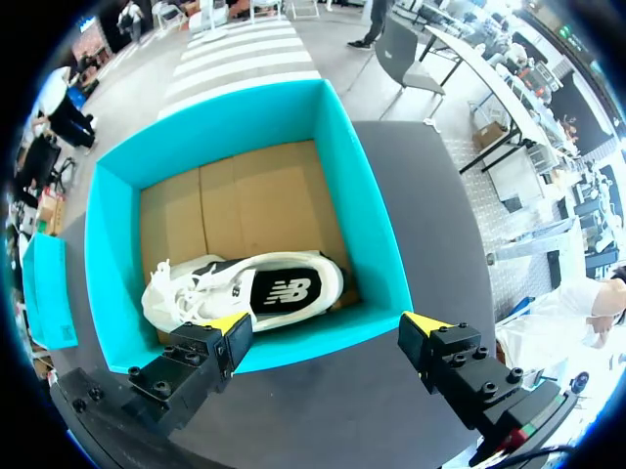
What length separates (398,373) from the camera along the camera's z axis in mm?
290

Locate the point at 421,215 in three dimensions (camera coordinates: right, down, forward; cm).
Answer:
(17.4, -4.6, 35.2)

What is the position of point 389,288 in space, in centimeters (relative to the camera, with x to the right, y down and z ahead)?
(6.4, 4.9, 19.8)

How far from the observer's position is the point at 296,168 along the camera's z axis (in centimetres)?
32.2

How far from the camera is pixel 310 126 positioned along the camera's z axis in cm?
29.8

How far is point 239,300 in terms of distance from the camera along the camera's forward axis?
0.562ft

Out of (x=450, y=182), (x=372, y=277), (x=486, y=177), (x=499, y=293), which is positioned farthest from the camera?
(x=486, y=177)

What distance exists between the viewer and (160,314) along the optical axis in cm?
19.0

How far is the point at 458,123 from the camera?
1521 millimetres

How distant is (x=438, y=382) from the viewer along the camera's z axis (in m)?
0.058

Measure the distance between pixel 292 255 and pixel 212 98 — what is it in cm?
22.2

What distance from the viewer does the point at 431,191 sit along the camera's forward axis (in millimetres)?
366

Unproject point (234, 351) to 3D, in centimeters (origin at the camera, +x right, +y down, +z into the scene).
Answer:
(-4.5, 5.4, 8.2)

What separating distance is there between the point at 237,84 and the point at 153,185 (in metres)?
1.606

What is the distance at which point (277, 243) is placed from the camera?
29.8cm

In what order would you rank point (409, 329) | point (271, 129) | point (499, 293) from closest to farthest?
point (409, 329) → point (271, 129) → point (499, 293)

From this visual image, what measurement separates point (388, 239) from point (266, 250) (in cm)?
18.4

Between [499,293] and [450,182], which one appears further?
[499,293]

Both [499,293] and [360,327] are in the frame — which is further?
[499,293]

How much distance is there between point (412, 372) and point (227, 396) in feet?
1.068

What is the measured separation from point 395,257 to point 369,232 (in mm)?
48

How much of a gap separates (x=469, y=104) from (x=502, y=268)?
6.597 feet

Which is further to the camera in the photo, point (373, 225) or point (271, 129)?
point (271, 129)
